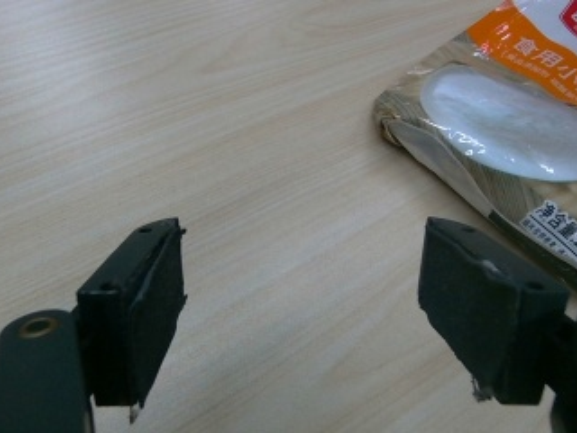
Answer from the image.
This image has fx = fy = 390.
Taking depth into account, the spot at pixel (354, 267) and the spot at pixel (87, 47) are 0.207 metres apart.
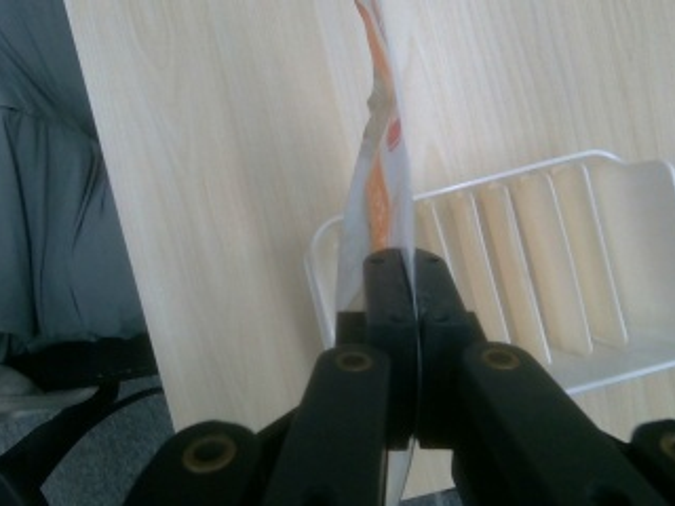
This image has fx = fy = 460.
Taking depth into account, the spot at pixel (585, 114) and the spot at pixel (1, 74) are 0.497 metres apart.
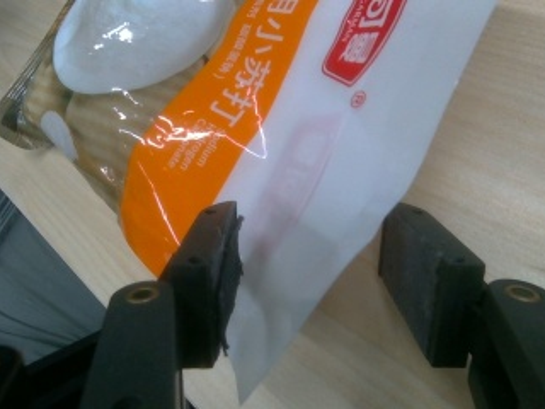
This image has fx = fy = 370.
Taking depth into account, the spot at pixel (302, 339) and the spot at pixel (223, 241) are 0.054 metres apart.
